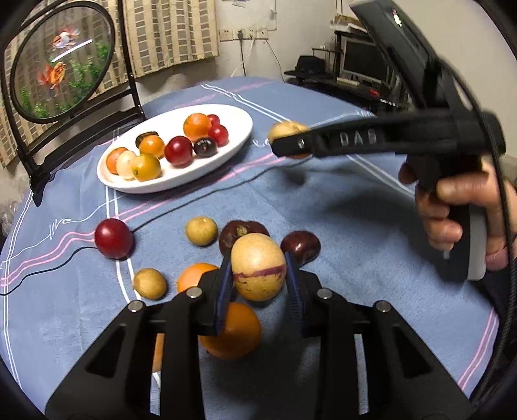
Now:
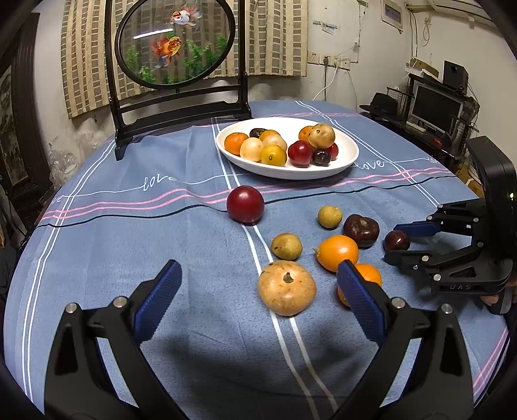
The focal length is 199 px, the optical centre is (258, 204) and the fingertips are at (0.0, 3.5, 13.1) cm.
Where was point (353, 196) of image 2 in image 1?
[243, 189]
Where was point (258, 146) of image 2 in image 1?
[128, 160]
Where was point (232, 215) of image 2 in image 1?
[103, 254]
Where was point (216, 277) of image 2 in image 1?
[100, 325]
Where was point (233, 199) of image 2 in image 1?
[97, 238]
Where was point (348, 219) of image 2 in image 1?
[224, 230]
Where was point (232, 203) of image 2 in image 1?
[97, 243]
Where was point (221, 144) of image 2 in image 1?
[102, 167]
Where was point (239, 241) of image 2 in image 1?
[112, 282]
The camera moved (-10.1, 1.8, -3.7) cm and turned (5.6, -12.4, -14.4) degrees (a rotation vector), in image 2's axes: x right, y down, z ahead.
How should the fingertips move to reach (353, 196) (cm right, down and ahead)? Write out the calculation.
Same point in image 1: (243, 189)
Lens distortion: too large to triangulate
Depth ≈ 25.4 cm
Right of the camera ≈ 13.2 cm
Down from the camera ≈ -1.2 cm
From the fingertips = (right, down, depth) − fingertips = (13.2, -1.2, 25.4) − (0.0, 3.5, 13.1) = (13.2, -4.7, 12.3) cm
If I closed now, would that point be between the fingertips? no
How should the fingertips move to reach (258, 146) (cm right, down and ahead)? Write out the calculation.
Same point in image 1: (128, 160)
Lens distortion: too large to triangulate
Depth ≈ 29.0 cm
Right of the camera ≈ 0.0 cm
Down from the camera ≈ -8.8 cm
From the fingertips = (right, down, depth) − fingertips = (0.0, -8.8, 29.0) − (0.0, 3.5, 13.1) = (0.0, -12.3, 15.9) cm
If I closed now, would that point be between the fingertips? no
